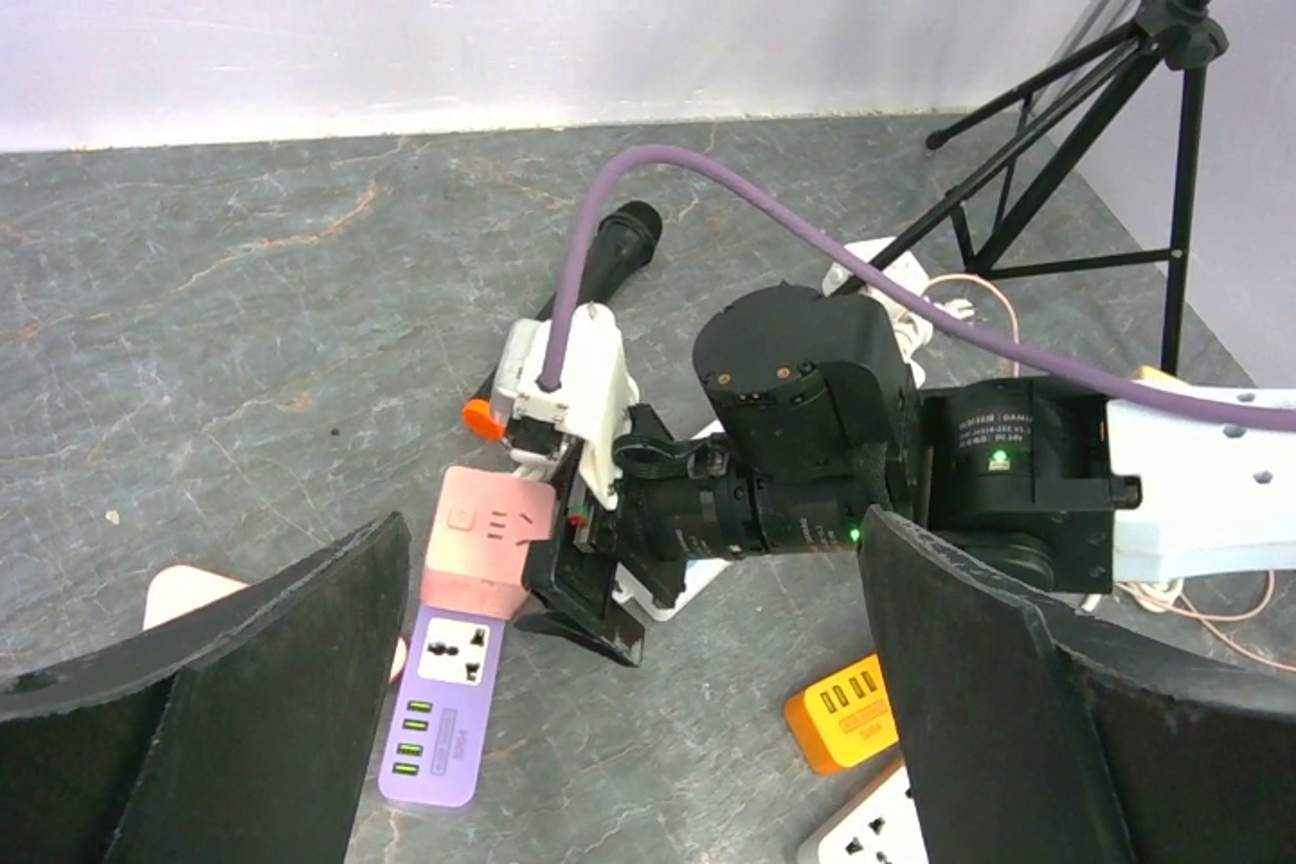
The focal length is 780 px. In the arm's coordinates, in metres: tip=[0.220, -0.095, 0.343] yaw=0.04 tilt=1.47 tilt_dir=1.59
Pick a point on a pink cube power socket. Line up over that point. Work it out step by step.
Pink cube power socket: at (492, 517)
Going straight down, the gripper lands at: (527, 804)
Offset right in the image ≈ -0.034 m
Offset up in the image ≈ 0.123 m
Image right, in the arm's axes = (cos(yaw), sin(yaw)) = (cos(0.04), sin(0.04)) = (0.999, 0.040)
Image up, in the arm's axes = (-sin(yaw), cos(yaw)) = (-0.040, 0.999)
Move = offset right × image right + offset up × image up = -0.034 × (0.999, 0.040) + 0.123 × (-0.040, 0.999) = (-0.039, 0.122) m
New position = tip + move = (0.220, -0.095) + (-0.039, 0.122) = (0.181, 0.027) m
Distance to move = √((-0.039)² + 0.122²) = 0.128 m
Lined up already (within 0.02 m)? 0.128 ≥ 0.02, so no
